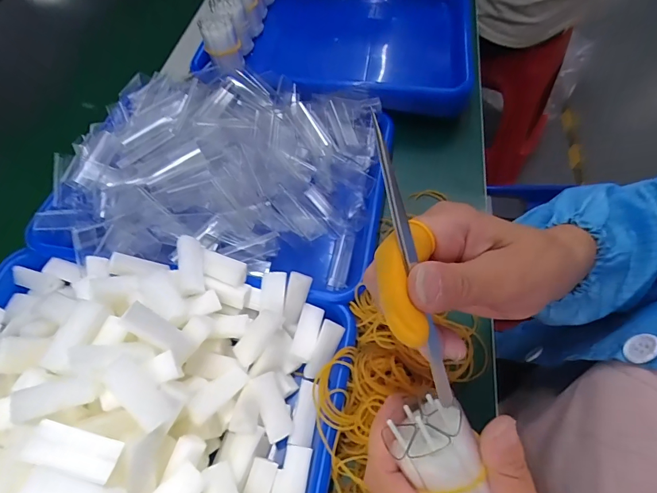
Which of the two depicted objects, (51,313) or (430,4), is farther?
(430,4)

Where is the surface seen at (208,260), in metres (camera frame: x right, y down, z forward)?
(-0.098, 0.011, 0.315)

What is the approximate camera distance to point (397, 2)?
0.598m

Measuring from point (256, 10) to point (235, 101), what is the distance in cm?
22.1

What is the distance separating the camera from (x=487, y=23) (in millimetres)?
954

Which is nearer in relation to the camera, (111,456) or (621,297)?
(111,456)

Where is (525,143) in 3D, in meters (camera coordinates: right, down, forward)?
(0.666, -0.347, 1.308)

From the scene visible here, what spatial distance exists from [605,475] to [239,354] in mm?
242

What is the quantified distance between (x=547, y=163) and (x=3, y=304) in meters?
1.549

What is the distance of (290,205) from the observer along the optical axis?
14.53 inches

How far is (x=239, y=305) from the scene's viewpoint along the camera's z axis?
310 mm

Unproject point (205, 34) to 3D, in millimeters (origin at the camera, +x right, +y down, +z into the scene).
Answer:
(-142, -245, 447)

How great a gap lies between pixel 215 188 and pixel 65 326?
155 mm

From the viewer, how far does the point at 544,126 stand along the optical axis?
1337 mm

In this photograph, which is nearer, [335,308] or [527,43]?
[335,308]

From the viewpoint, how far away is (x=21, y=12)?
1.640 meters

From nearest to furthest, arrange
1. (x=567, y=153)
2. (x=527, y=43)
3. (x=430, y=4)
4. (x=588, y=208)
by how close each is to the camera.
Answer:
(x=588, y=208) < (x=430, y=4) < (x=527, y=43) < (x=567, y=153)

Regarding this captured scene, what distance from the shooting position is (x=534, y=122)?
127.8cm

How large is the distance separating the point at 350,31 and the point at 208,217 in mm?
469

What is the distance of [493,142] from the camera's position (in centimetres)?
125.8

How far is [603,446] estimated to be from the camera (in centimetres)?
23.0

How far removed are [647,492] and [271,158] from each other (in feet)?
1.140

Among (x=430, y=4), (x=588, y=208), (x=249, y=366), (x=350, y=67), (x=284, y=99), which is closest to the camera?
(x=588, y=208)
